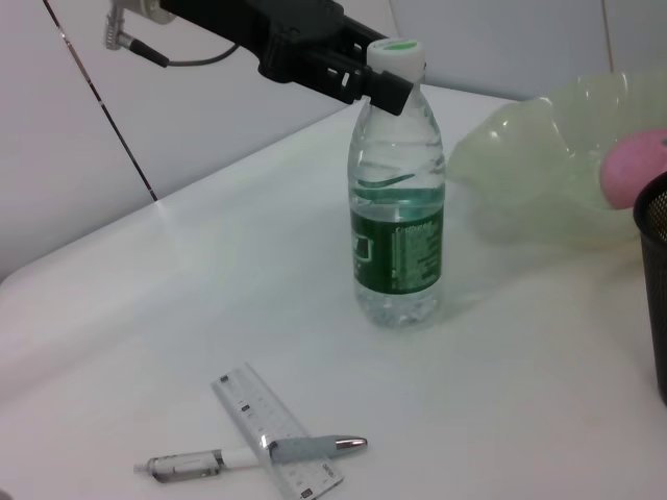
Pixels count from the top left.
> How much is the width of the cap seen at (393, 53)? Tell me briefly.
The real-world width of the cap seen at (393, 53) is close to 3.2 centimeters.
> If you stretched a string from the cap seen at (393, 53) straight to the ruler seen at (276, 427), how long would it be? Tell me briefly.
distance from the cap seen at (393, 53) to the ruler seen at (276, 427) is roughly 22.7 centimeters
